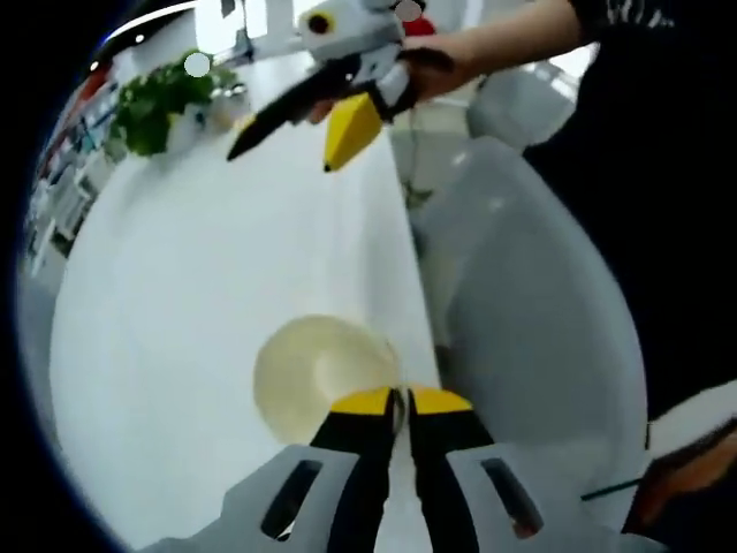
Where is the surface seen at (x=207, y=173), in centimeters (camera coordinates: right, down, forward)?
(-38.4, -22.9, 36.0)

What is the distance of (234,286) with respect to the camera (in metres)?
0.263

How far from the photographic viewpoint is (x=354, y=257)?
29.5 centimetres

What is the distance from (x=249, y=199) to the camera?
1.078 feet

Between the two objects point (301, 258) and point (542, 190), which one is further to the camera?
point (301, 258)

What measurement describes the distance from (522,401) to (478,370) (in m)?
0.058

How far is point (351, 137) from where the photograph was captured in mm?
110

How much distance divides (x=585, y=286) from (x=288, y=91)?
0.310 meters

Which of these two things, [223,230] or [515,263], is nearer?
[515,263]

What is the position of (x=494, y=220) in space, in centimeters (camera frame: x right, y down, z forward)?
(10.0, -6.2, 22.2)

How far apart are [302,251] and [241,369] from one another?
162 mm

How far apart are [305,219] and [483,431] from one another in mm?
323

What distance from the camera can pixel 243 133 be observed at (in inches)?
6.48

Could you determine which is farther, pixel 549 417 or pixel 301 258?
pixel 301 258

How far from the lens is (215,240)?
29.0cm

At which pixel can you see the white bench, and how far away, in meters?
[207, 265], 0.271 meters

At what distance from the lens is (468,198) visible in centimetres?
24.5

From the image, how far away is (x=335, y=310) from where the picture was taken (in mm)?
263
